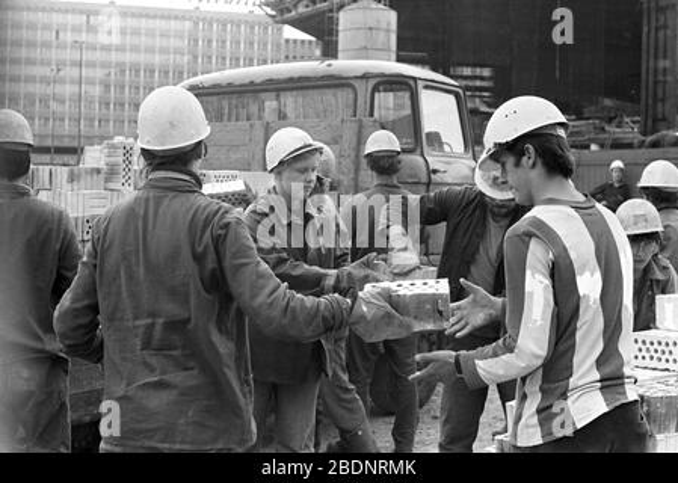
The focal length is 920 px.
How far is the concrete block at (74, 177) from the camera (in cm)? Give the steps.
Opposite edges: (51, 177), (104, 177)
Real span ≈ 34.0 cm
Apparent span = 104 − 51 = 53 px
Depth = focal length × real span / apparent span = 920 × 34.0 / 53 = 590.2 cm
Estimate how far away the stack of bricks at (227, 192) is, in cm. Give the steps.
Opposite edges: (201, 174), (254, 196)
Real span ≈ 33.8 cm
Apparent span = √((254 − 201)² + (196 − 174)²) = 57 px
Depth = focal length × real span / apparent span = 920 × 33.8 / 57 = 545.5 cm
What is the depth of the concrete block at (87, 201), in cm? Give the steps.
Opposite edges: (53, 202), (115, 200)
Real span ≈ 36.0 cm
Apparent span = √((115 − 53)² + (202 − 200)²) = 62 px
Depth = focal length × real span / apparent span = 920 × 36.0 / 62 = 534.2 cm
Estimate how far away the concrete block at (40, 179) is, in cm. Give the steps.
Opposite edges: (40, 165), (40, 190)
Real span ≈ 16.0 cm
Apparent span = 190 − 165 = 25 px
Depth = focal length × real span / apparent span = 920 × 16.0 / 25 = 588.8 cm
